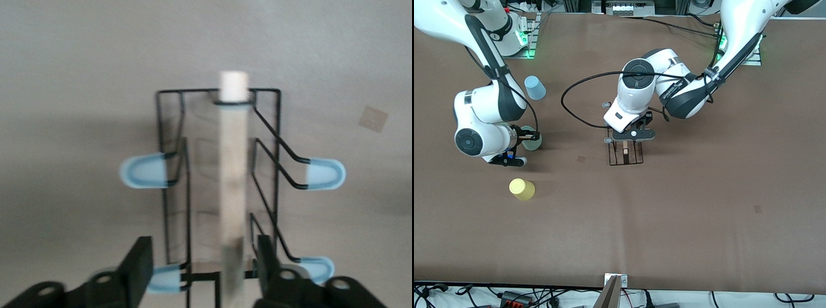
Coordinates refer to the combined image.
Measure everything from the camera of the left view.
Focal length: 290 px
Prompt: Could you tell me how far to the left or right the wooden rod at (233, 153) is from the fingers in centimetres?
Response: Right by 1.7 centimetres

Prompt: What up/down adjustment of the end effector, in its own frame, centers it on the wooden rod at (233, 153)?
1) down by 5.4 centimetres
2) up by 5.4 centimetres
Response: 2)

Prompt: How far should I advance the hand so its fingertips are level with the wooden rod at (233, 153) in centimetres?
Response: 1.2 centimetres

